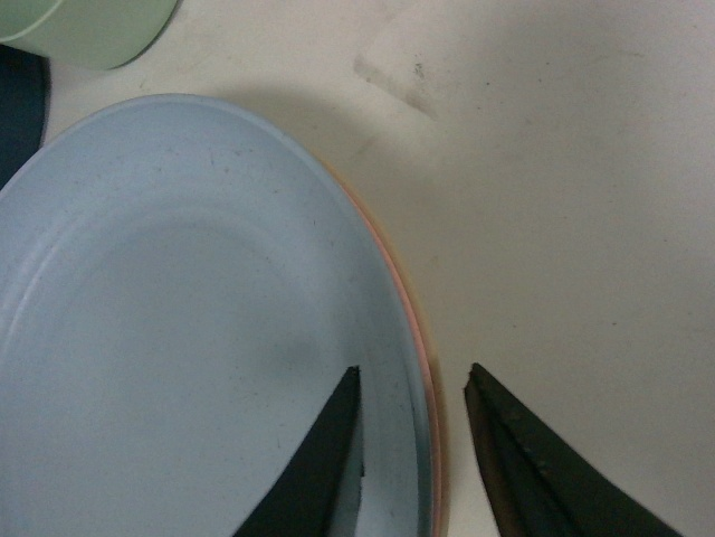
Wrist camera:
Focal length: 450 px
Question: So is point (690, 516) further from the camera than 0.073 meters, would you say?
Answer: Yes

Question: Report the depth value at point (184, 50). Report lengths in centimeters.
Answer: 20.7 centimeters

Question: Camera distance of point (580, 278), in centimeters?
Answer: 12.9 centimeters

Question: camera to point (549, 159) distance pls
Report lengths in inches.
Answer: 5.3 inches

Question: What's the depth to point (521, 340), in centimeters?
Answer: 13.3 centimeters

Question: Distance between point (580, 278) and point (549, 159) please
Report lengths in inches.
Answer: 1.5 inches

